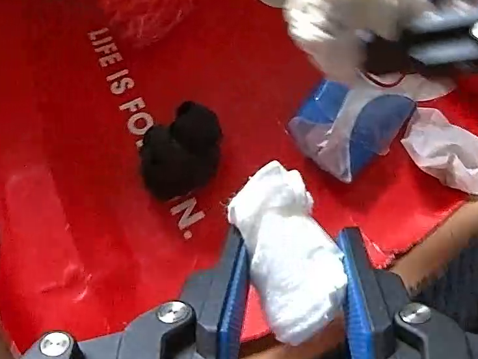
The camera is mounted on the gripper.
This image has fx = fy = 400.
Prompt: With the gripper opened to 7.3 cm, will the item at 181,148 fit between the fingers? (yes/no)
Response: yes

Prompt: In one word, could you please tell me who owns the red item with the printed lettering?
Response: Unknown.

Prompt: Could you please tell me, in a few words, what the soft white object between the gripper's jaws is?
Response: A bundled piece of white fabric.

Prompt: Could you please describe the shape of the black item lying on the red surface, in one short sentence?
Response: It is a lumpy, rounded bundle with two bulges at the top.

